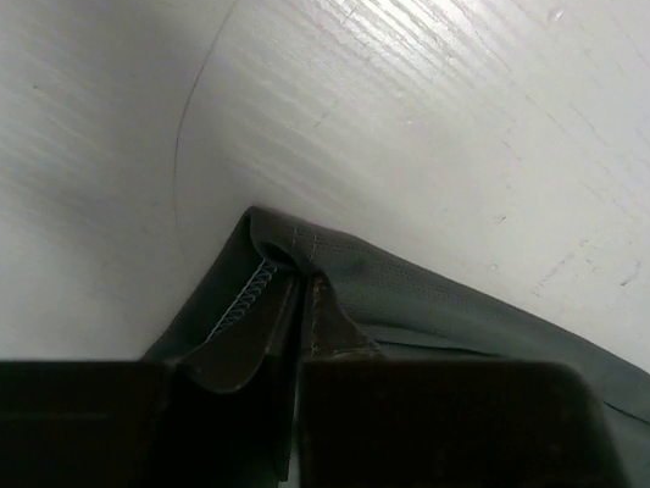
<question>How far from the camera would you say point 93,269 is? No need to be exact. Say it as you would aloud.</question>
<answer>fourteen centimetres</answer>
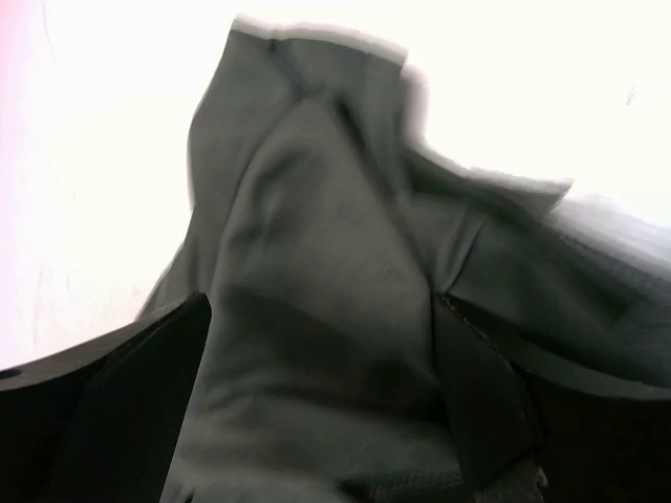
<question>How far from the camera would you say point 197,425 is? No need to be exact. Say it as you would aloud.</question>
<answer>eighteen centimetres</answer>
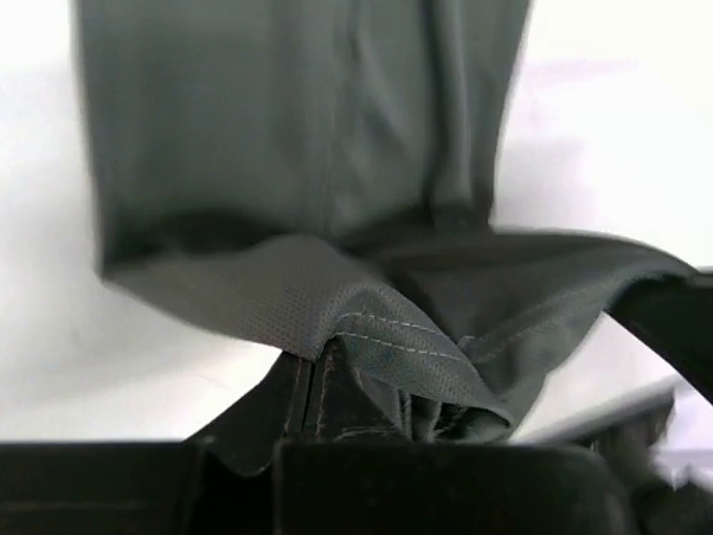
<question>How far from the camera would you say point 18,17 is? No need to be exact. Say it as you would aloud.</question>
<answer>nineteen centimetres</answer>
